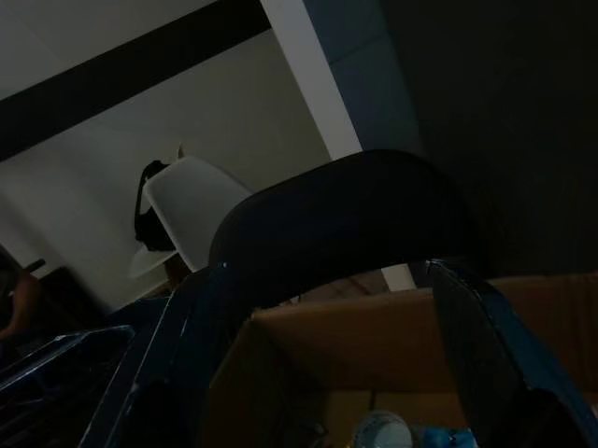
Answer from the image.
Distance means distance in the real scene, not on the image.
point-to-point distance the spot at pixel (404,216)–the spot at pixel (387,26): 33 cm
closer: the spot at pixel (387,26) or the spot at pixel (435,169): The spot at pixel (435,169)
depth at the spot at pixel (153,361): 7 cm
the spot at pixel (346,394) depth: 50 cm
